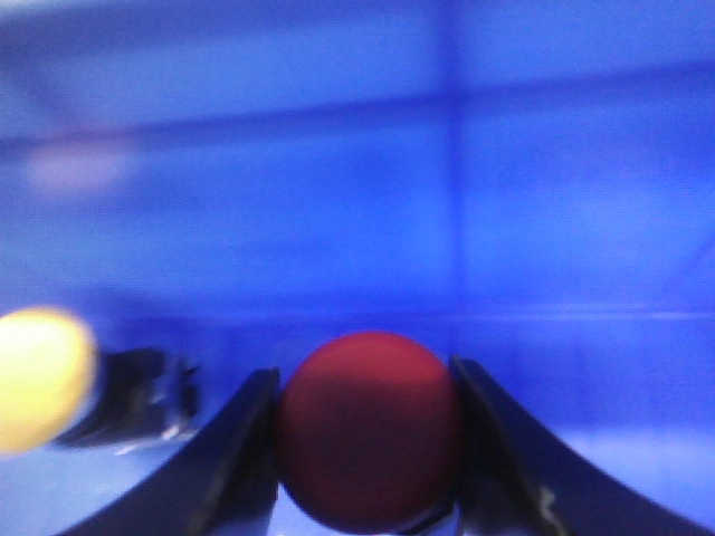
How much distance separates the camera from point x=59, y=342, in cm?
approximately 14.5 centimeters
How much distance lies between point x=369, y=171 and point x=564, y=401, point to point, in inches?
approximately 4.5 inches
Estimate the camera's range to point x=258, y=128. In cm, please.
approximately 10.8 centimeters
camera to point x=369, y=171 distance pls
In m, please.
approximately 0.121 meters
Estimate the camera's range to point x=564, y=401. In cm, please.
approximately 18.6 centimeters
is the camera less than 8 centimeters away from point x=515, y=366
no
